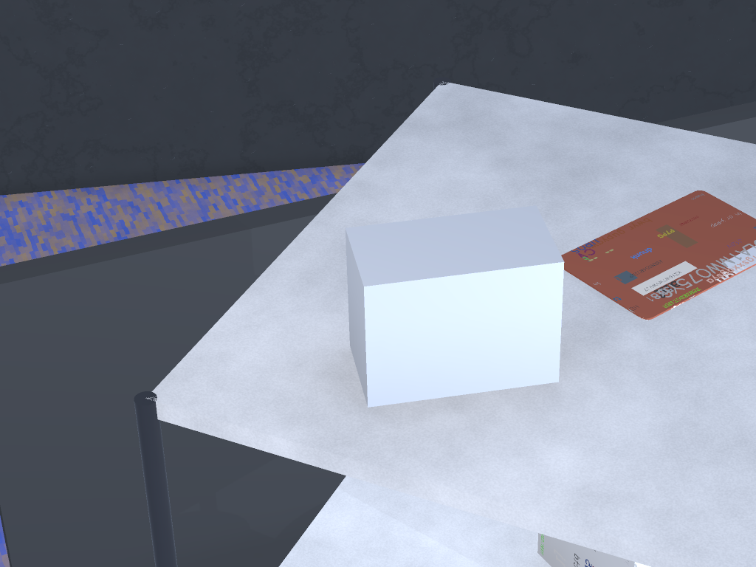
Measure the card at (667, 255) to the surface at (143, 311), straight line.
Roughly 50.4 cm
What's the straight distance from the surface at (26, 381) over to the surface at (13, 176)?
Roughly 228.9 cm
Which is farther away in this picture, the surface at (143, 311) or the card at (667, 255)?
The surface at (143, 311)
